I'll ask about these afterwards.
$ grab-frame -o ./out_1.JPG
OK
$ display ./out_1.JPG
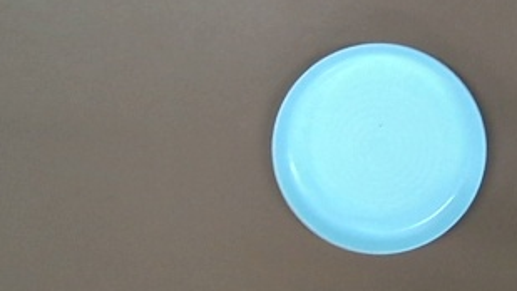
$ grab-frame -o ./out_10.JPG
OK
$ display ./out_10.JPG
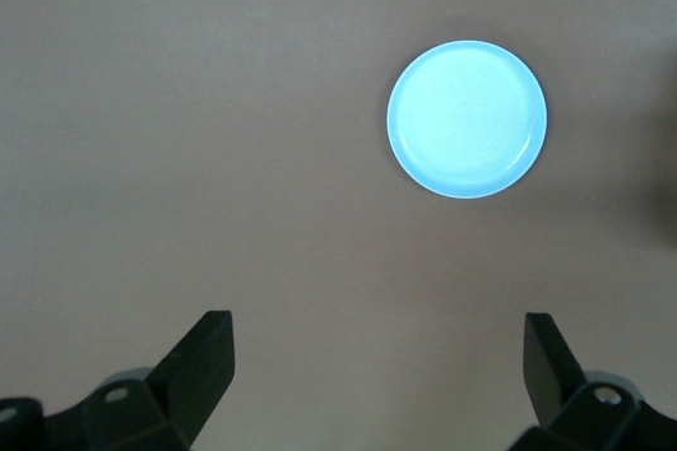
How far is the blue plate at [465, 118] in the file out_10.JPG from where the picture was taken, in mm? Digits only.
593
